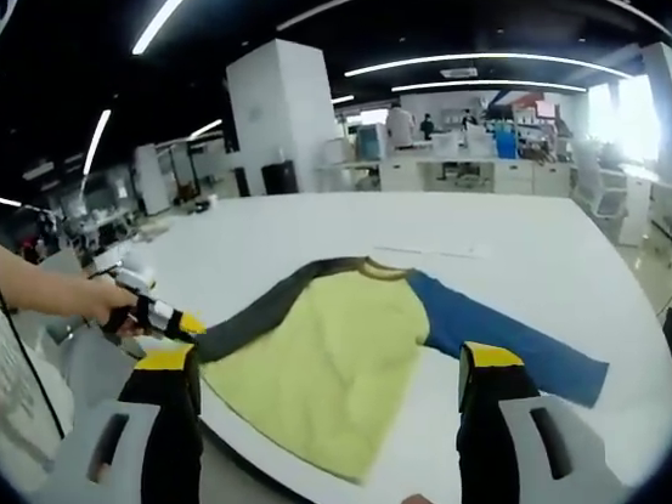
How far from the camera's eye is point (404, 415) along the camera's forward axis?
259mm

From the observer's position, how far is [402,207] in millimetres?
996

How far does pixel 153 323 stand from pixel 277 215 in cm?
87.8

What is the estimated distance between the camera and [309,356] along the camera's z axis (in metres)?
0.378

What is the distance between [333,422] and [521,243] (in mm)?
626

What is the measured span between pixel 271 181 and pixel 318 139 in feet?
3.033

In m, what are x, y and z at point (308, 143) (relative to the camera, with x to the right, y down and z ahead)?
(-0.353, -1.380, 3.076)

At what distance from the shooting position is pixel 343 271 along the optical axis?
0.602 m

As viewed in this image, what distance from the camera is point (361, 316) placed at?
44.8 cm

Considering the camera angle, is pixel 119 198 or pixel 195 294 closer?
pixel 195 294

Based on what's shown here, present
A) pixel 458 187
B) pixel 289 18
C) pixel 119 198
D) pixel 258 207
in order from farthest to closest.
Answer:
pixel 119 198, pixel 458 187, pixel 289 18, pixel 258 207

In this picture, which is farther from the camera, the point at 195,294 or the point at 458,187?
the point at 458,187

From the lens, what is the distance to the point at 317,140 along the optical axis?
322.8cm

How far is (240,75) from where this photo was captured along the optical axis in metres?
2.825

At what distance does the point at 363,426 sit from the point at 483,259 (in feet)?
1.536

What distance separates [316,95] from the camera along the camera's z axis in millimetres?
3097

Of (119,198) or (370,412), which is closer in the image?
(370,412)

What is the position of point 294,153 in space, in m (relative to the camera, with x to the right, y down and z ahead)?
(-0.503, -1.202, 2.962)

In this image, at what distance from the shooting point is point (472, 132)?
6.714 feet

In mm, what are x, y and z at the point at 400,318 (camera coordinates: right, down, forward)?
(110, 115, 422)

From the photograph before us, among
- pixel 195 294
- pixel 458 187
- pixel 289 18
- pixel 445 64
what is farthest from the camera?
pixel 445 64

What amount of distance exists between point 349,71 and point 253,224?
16.878 ft

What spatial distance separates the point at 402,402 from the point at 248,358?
25.1cm
